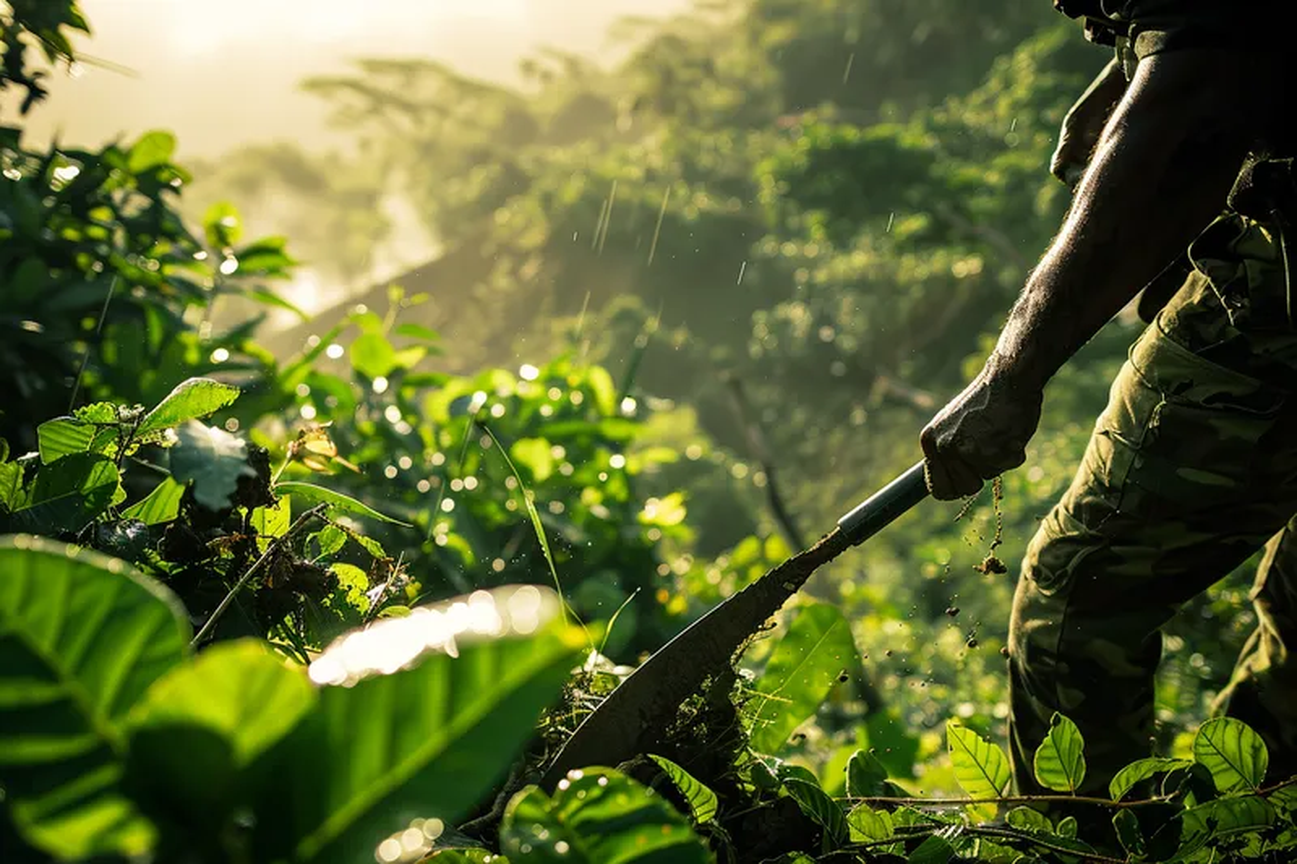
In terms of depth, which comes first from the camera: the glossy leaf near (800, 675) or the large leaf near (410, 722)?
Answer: large leaf
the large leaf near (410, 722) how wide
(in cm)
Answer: 9.3
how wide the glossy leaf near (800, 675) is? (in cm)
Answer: 6.4
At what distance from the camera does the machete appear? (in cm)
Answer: 110.0
